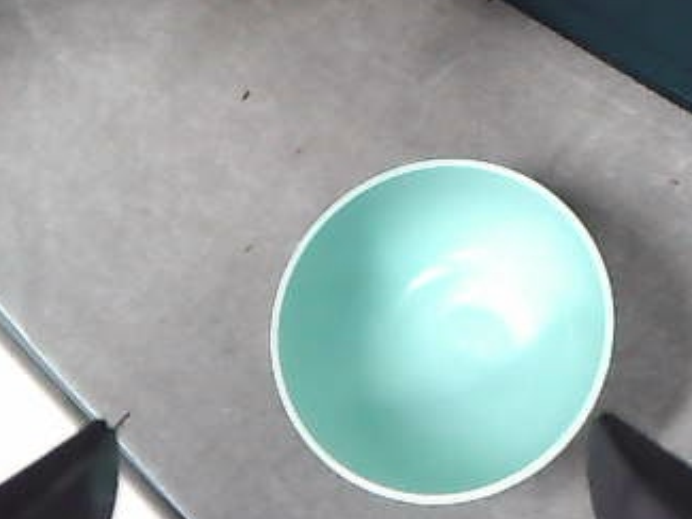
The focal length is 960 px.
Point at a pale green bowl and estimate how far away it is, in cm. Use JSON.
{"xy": [446, 305], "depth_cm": 38.4}
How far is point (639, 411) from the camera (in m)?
0.350
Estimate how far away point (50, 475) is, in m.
0.104
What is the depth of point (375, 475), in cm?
31.9
